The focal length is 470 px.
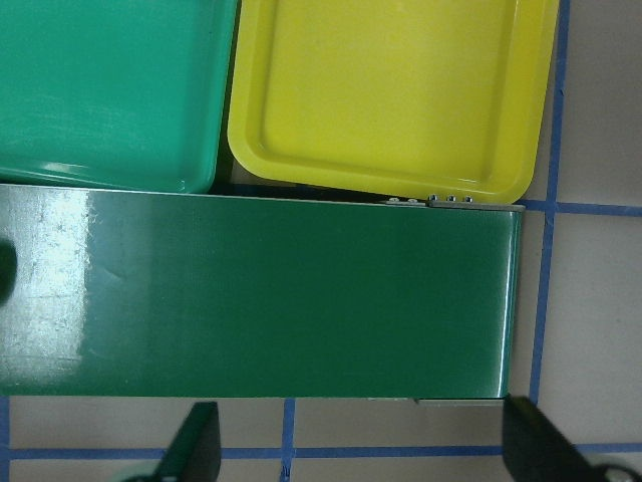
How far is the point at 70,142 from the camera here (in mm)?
385

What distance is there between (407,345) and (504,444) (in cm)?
21.4

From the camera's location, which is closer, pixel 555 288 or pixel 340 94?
pixel 340 94

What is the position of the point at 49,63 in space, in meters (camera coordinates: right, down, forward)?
(-0.224, -0.145, 0.379)

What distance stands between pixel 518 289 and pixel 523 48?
0.218 meters

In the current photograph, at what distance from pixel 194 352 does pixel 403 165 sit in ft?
0.778

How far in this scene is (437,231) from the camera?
35.6 centimetres

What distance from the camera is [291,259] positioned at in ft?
1.134

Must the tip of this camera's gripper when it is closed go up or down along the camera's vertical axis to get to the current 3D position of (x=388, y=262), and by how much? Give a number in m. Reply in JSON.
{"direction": "up", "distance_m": 0.041}

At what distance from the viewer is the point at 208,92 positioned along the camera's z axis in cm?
38.1

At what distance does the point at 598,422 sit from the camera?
0.462 metres

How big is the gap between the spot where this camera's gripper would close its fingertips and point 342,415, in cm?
29.0

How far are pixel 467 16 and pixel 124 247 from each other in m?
0.349

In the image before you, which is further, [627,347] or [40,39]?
[627,347]

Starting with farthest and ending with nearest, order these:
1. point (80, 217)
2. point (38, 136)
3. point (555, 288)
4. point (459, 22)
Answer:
point (555, 288)
point (459, 22)
point (38, 136)
point (80, 217)

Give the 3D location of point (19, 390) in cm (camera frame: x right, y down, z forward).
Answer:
(-21.6, 10.6, 33.0)

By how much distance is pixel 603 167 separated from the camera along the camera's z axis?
1.449 feet

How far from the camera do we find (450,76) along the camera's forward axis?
418mm

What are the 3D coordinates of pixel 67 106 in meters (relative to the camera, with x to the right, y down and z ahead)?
(-0.210, -0.110, 0.383)

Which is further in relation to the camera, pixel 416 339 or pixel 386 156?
pixel 386 156

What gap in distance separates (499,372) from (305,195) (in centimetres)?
21.6

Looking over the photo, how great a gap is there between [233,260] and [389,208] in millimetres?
122

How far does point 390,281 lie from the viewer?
1.163ft

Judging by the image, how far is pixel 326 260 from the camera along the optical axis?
1.143 feet

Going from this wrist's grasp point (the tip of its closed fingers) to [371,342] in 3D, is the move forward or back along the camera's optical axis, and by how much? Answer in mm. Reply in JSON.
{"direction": "forward", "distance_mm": 195}

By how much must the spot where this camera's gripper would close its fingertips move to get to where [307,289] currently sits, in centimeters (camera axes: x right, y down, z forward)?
(-2.3, -2.1, 18.8)

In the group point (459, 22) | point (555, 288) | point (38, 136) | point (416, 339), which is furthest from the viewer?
point (555, 288)
